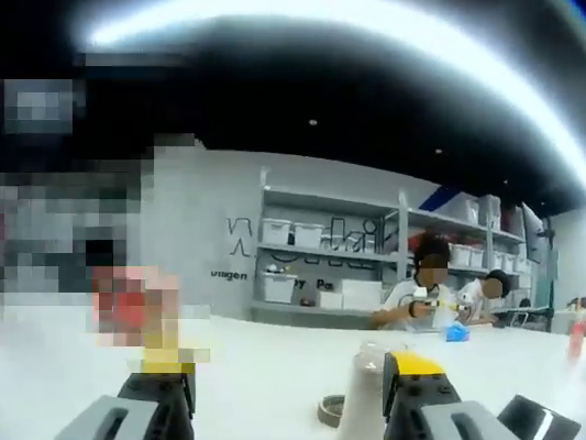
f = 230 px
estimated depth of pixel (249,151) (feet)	10.1
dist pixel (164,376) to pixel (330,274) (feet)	9.1
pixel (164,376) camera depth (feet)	0.2
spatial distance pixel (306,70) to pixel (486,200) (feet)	10.0
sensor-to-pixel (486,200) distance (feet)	8.5
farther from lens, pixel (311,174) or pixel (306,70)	pixel (311,174)
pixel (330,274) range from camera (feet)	8.9
